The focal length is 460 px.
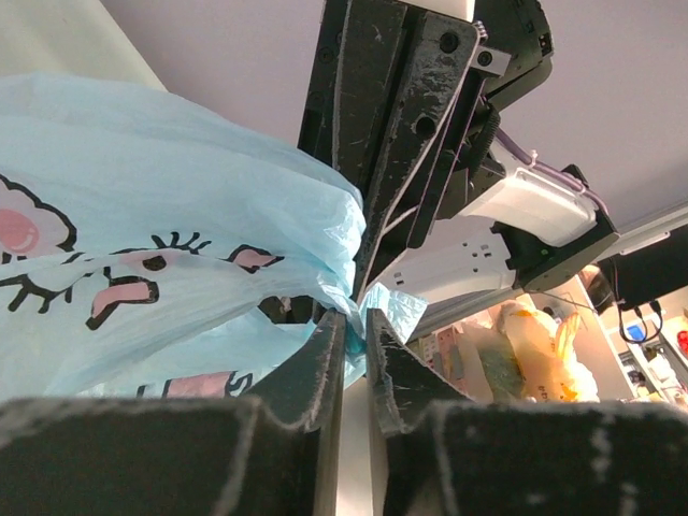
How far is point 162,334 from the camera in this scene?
158 mm

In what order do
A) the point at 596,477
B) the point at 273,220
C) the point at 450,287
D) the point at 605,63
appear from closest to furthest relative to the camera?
the point at 596,477
the point at 273,220
the point at 450,287
the point at 605,63

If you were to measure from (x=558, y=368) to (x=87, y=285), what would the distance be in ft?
2.531

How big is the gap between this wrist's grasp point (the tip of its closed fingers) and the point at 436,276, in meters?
0.393

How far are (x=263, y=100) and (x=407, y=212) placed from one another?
63.1cm

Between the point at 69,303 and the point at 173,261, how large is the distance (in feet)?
0.125

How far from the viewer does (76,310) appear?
16.3cm

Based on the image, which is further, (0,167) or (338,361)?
(0,167)

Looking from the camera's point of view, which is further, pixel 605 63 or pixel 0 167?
pixel 605 63

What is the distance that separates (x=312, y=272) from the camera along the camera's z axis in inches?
6.23

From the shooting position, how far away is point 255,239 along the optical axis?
16.8 cm

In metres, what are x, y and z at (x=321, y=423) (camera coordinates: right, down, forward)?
(-0.003, 0.022, 0.061)

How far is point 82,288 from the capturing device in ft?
0.543

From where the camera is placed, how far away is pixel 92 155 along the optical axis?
170 millimetres

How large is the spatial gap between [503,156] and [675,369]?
14.987 ft

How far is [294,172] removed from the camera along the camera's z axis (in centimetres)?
16.3

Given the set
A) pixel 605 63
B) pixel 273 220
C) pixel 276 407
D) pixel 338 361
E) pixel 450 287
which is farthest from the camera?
pixel 605 63

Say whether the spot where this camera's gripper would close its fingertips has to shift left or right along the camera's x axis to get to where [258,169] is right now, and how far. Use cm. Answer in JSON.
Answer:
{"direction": "left", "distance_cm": 3.4}

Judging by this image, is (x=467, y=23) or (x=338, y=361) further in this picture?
(x=467, y=23)

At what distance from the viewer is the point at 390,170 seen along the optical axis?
168 millimetres

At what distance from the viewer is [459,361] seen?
2.770 ft

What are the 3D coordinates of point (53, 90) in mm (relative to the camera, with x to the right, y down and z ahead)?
(-109, -63, 177)

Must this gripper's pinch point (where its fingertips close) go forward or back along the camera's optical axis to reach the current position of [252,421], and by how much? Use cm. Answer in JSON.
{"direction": "back", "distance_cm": 11.3}

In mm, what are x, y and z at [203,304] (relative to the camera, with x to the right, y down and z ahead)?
(-48, 16, 160)

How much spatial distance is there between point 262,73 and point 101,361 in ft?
2.223

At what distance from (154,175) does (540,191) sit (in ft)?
1.071

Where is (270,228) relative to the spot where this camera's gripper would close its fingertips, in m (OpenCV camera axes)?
(-0.030, -0.030, 0.015)
